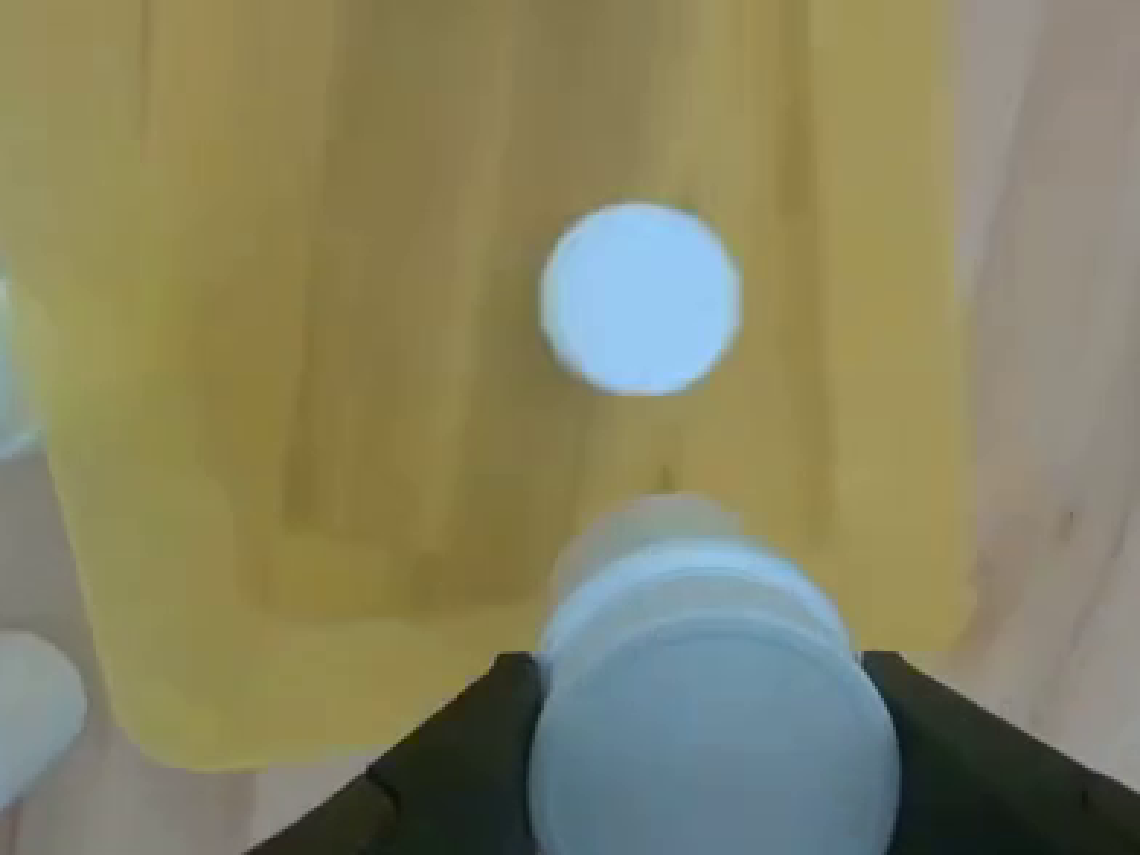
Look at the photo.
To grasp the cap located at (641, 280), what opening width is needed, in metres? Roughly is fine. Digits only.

0.04

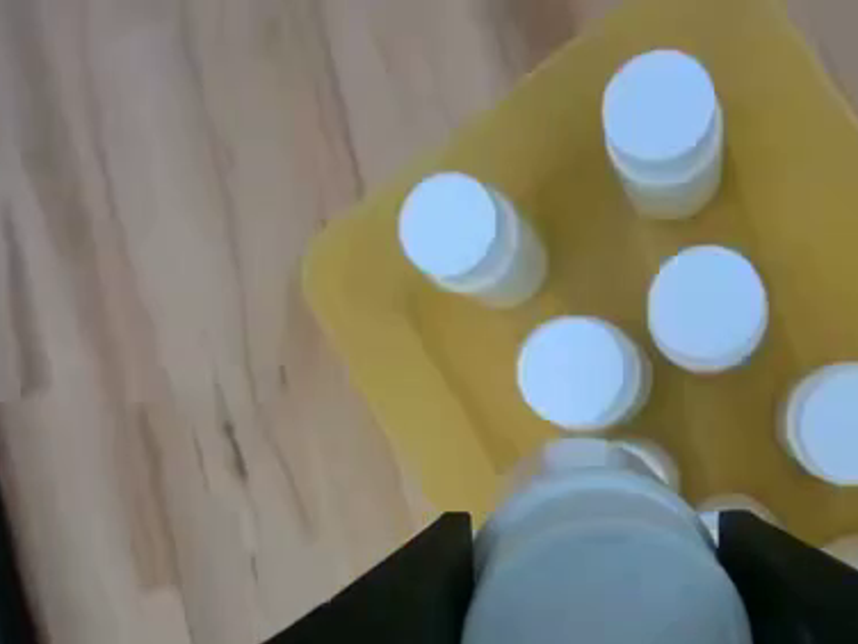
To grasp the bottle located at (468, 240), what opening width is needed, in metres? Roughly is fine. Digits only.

0.04

